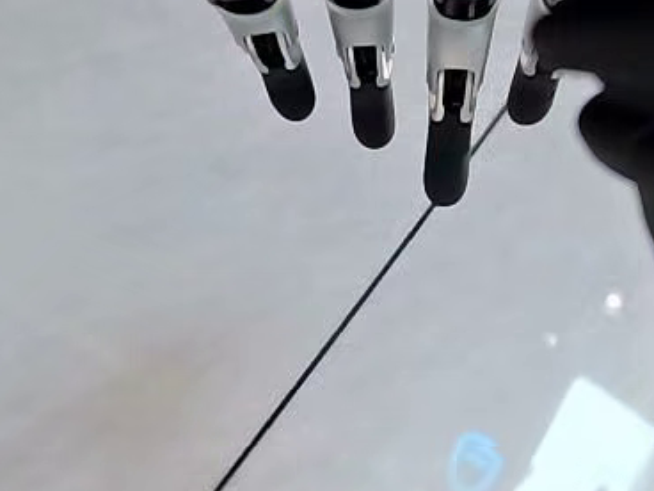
### Quick one: depth of the spot at pixel (127, 349) (centimeters)?
~49.7 centimeters

### Determine whether the spot at pixel (244, 335) is positioned farther from the camera than the spot at pixel (548, 31).
yes

### Distance from the spot at pixel (548, 31) to the spot at pixel (651, 114) (centimeters)?
~2.0 centimeters

### What's the camera depth reading for the spot at pixel (334, 413) (centimeters)?
~46.7 centimeters

### How do the spot at pixel (651, 114) and the spot at pixel (358, 360) compare, which is closer to the camera?
the spot at pixel (651, 114)

### Any idea how far the spot at pixel (244, 335) is from the spot at pixel (127, 349) (centimeters)?
~9.3 centimeters

### Find the distance between the spot at pixel (334, 413) and the spot at pixel (358, 360). Use centimeters.
~4.6 centimeters

